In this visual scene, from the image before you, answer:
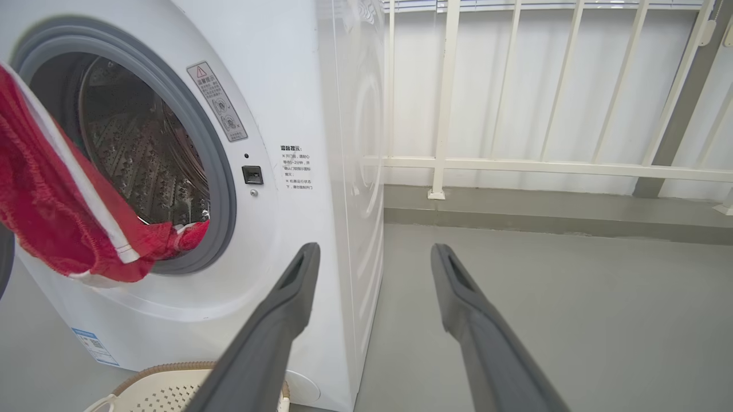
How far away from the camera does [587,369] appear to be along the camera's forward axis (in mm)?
625

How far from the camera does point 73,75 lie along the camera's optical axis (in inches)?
14.99

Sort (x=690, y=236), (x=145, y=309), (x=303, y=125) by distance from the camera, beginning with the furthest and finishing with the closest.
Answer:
(x=690, y=236) > (x=145, y=309) > (x=303, y=125)

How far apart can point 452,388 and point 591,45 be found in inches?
51.77

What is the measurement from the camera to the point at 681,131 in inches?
42.61

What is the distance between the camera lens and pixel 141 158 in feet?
2.25

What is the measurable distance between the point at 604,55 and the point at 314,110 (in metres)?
1.35

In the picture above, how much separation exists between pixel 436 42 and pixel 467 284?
51.62 inches

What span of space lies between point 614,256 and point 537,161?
474 millimetres

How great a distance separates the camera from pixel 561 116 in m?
1.16

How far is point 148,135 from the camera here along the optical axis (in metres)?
0.70

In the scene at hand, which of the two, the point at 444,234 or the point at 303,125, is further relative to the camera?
the point at 444,234

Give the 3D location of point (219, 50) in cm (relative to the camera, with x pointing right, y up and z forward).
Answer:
(-14.0, 17.1, 25.6)

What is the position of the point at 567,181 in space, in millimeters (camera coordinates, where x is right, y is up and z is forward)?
(931, 249, 1329)

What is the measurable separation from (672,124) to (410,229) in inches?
44.49

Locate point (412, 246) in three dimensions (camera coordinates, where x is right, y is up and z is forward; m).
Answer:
(0.167, -0.055, 1.127)

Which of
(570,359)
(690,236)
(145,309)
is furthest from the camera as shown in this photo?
(690,236)

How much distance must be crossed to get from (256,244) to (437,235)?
0.93 m

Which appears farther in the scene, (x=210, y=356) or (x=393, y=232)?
(x=393, y=232)

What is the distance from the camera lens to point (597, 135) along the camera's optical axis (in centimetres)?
115.9

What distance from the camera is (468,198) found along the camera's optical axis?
136.5 cm
